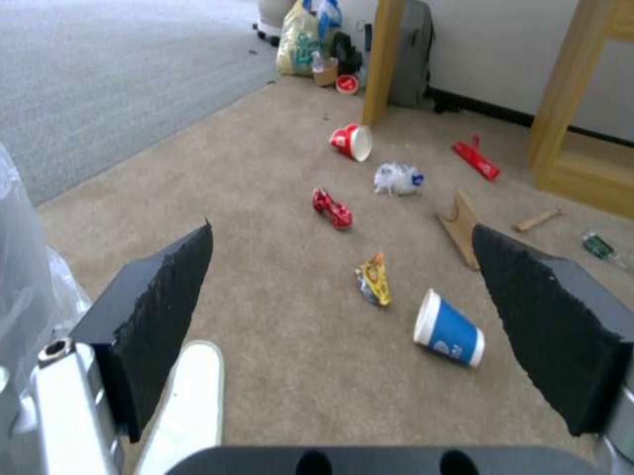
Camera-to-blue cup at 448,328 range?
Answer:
58.6 cm
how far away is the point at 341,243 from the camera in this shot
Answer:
81.7 cm
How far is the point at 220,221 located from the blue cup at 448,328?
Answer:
57.5 cm
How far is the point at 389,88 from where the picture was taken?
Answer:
163.0 cm
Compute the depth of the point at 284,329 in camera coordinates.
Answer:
61.8 cm
